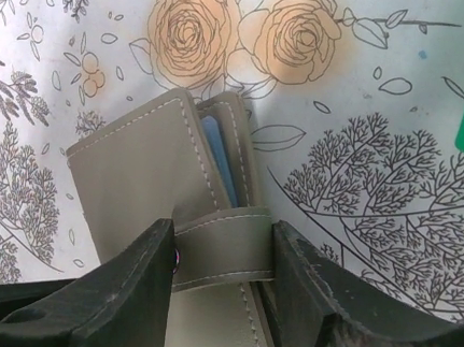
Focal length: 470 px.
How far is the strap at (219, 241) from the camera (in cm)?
13.9
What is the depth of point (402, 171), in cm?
13.0
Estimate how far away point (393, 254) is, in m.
0.134
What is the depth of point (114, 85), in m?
0.185
